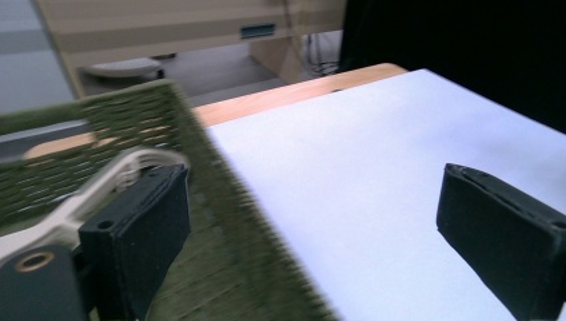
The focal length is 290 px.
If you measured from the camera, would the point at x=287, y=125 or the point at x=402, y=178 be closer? the point at x=402, y=178
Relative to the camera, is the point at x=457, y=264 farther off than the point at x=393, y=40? no
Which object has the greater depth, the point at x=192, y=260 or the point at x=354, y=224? the point at x=354, y=224
